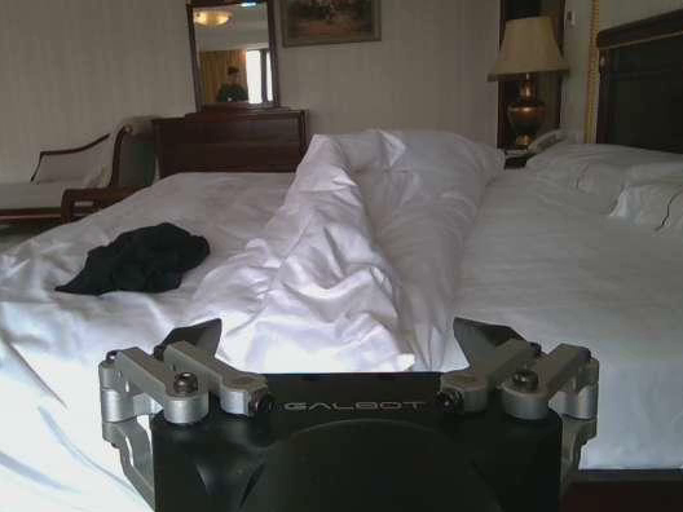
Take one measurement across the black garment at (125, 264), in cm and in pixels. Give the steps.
Real span ≈ 27.5 cm
Edges: (77, 275), (208, 247)
Span in pixels = √((208 - 77)² + (275 - 247)²) = 134 px
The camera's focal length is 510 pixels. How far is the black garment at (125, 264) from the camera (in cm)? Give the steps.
Depth = focal length × real span / span in pixels = 510 × 27.5 / 134 = 104.7 cm
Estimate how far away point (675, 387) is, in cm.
72.6
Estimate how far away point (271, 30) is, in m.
4.076
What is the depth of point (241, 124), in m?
3.809
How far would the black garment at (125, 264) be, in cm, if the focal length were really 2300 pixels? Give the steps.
Depth = focal length × real span / span in pixels = 2300 × 27.5 / 134 = 472.0 cm
